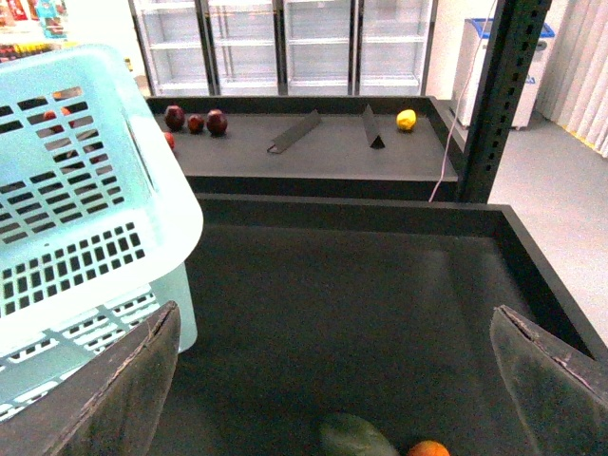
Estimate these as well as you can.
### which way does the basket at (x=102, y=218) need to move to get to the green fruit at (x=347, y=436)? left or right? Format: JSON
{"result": "right"}

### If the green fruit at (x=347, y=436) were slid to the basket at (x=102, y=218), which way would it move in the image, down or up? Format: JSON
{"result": "up"}

